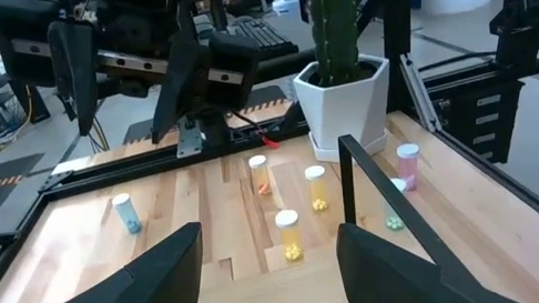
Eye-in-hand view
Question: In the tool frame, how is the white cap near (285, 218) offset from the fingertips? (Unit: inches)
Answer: Right: 1.7 in, then down: 5.2 in, then forward: 10.9 in

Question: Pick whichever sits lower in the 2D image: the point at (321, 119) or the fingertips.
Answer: The fingertips

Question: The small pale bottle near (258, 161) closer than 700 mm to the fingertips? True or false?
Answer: True

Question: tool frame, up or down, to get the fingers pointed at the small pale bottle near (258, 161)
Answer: Down

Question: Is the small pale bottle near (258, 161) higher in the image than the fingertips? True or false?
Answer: True

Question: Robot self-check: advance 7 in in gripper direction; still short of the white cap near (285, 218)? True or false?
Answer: True

